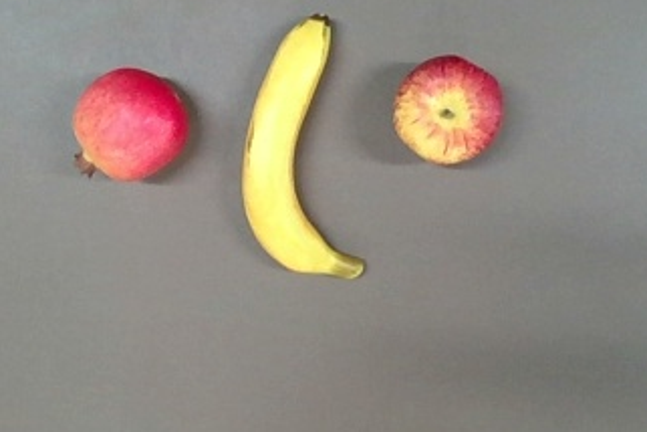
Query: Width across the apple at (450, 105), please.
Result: Probably around 7.2cm.
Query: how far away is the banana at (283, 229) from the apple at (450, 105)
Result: I'd say 14.6cm.
